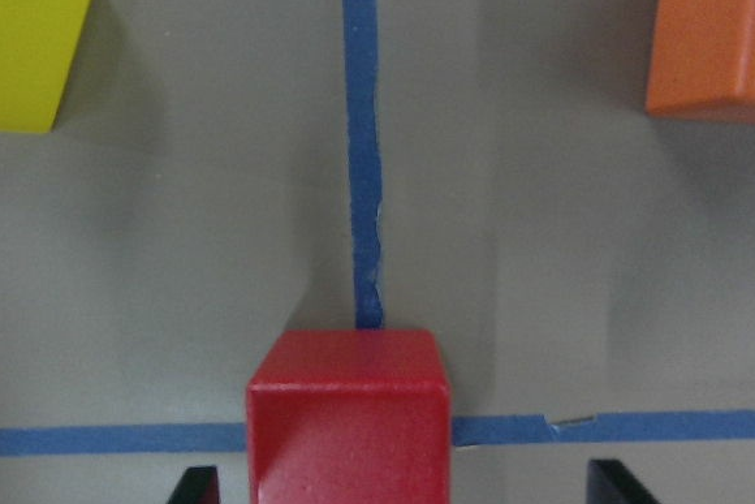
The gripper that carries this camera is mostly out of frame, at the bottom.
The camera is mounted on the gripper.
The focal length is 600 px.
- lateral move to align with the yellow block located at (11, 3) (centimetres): left by 9.6
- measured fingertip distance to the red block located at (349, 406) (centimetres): 3.3
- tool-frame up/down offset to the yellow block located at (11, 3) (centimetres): up by 12.2
